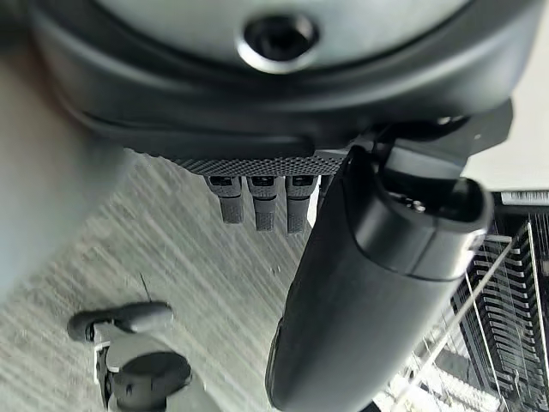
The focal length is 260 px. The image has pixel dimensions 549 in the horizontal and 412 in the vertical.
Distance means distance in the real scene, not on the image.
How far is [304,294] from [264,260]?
711mm

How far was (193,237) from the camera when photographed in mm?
661

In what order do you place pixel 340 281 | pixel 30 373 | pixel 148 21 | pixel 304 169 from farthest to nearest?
pixel 30 373 → pixel 304 169 → pixel 340 281 → pixel 148 21

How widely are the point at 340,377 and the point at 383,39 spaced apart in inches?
3.20

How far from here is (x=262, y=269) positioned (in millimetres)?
777

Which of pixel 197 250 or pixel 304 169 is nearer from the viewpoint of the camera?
pixel 304 169

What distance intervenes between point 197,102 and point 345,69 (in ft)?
0.092

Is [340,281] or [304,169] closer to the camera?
[340,281]

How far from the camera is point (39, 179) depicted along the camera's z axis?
6.5cm

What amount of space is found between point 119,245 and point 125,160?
58.7 centimetres

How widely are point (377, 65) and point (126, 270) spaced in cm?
68.5

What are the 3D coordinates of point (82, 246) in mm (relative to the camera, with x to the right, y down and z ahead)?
(-429, 63, 548)

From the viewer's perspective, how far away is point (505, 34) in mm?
39

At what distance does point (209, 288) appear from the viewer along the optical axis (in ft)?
2.312

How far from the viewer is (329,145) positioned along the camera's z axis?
6.6cm

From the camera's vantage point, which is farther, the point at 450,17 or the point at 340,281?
the point at 340,281

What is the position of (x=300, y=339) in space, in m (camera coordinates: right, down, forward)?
(0.004, 0.036, 0.077)

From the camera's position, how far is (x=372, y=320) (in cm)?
6.3

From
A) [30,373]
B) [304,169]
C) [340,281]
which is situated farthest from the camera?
[30,373]

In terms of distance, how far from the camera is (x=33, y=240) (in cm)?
7.1

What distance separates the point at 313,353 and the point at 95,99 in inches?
3.17

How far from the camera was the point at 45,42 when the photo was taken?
4.2cm

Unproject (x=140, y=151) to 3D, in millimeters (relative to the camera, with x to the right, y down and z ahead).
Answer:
(-39, -17, 70)
